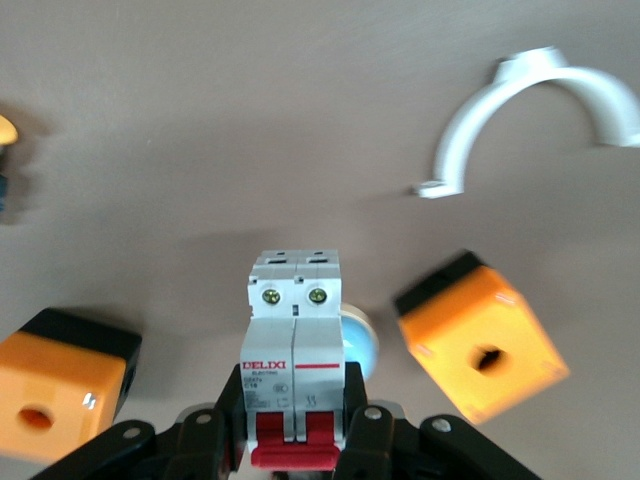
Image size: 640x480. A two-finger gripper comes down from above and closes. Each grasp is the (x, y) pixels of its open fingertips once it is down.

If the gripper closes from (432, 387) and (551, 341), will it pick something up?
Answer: Yes

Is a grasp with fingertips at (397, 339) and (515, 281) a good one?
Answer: Yes

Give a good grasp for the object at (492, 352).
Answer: [[417, 366], [530, 299]]

